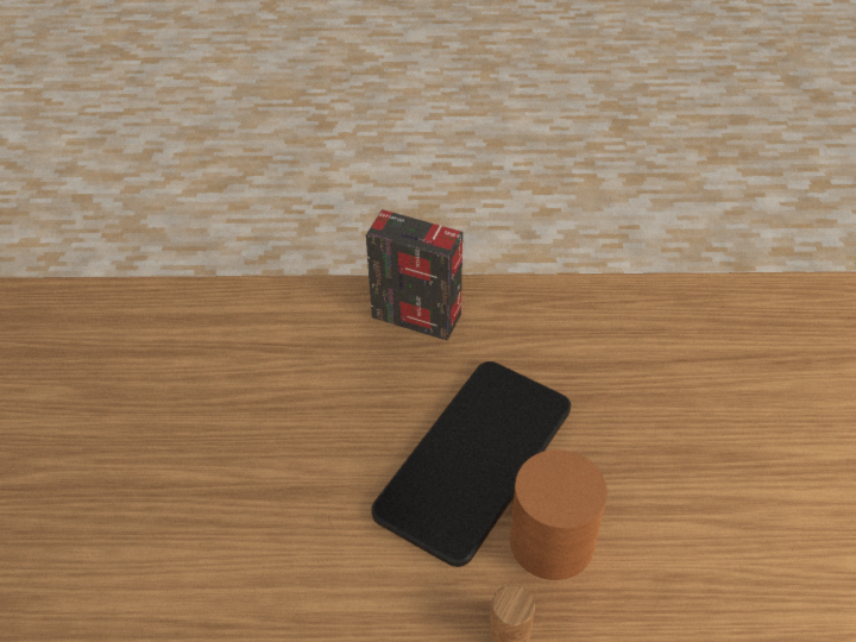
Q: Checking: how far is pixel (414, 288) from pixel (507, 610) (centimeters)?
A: 25.5 centimetres
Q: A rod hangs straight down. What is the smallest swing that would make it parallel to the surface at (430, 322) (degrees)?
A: 0 deg
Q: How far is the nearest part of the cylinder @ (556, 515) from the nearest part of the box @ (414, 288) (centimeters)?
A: 15.7 centimetres
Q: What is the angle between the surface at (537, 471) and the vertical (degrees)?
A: 90 deg
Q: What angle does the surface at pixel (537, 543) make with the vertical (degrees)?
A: 0 deg
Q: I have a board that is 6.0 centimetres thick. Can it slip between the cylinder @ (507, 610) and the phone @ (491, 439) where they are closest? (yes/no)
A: no
